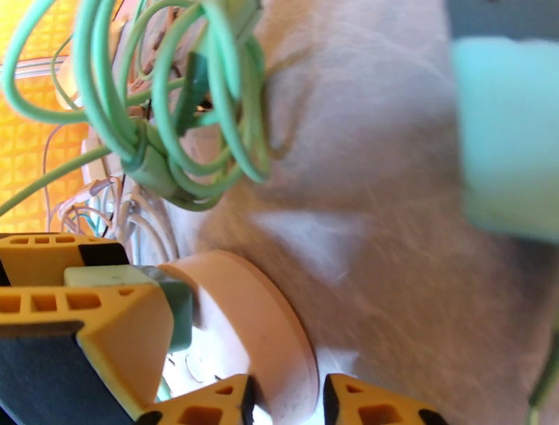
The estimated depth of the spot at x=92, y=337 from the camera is 4.6 centimetres.
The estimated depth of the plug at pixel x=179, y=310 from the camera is 9.3 centimetres.
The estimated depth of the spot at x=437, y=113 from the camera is 6.3 centimetres.
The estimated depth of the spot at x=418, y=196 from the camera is 7.1 centimetres.
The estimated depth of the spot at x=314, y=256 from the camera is 9.9 centimetres.
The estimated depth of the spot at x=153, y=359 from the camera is 6.8 centimetres.
